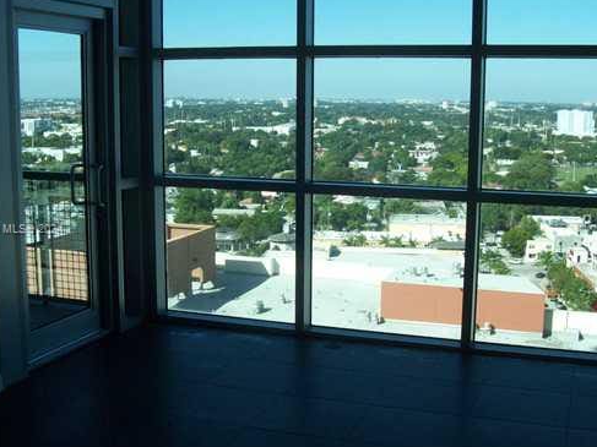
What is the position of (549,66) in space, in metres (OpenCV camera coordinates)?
(1.45, -0.91, 4.95)

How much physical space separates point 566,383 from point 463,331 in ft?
2.49

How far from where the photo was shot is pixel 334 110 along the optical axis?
536 centimetres

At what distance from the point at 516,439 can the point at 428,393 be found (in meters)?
0.68

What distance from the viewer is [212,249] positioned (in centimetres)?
578

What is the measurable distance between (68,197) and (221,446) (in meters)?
2.07

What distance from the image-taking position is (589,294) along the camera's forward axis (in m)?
5.02

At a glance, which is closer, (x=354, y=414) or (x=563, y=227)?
(x=354, y=414)

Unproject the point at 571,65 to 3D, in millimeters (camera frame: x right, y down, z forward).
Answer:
(1569, -908, 4918)

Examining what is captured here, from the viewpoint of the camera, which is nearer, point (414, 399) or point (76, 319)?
point (414, 399)

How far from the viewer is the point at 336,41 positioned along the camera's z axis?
5.28 m

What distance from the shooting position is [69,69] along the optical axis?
5089 mm

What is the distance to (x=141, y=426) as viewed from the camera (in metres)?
4.04

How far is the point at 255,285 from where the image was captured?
18.8 ft

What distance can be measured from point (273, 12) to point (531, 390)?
2751 millimetres

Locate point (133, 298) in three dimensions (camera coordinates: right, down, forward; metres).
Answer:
(-1.14, 0.51, 5.83)

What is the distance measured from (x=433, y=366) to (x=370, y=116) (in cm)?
157

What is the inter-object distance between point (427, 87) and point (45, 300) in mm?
2625

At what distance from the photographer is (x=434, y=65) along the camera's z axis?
16.9 ft

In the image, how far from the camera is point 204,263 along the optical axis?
231 inches

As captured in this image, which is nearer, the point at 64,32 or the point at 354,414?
the point at 354,414
